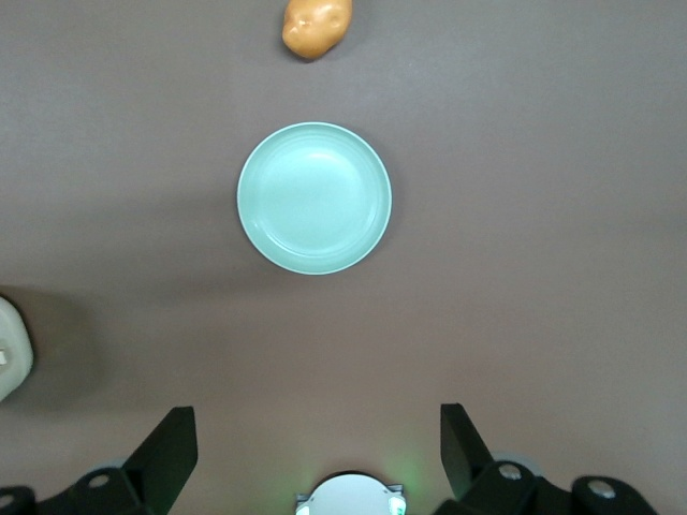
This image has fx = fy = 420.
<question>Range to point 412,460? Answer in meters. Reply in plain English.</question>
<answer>Looking through the camera, point 412,460 is about 0.698 m away.</answer>
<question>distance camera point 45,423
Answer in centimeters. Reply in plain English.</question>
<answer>The camera sees point 45,423 at a depth of 64.0 cm.</answer>
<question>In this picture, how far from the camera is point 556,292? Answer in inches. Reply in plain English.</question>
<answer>In this image, the depth of point 556,292 is roughly 24.5 in.</answer>
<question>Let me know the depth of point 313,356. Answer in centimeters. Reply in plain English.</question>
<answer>The distance between the lens and point 313,356 is 63.1 cm.</answer>
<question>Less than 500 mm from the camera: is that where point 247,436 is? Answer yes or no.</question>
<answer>No.</answer>
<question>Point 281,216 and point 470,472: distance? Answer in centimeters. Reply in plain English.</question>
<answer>The segment joining point 281,216 and point 470,472 has a length of 48.0 cm.</answer>
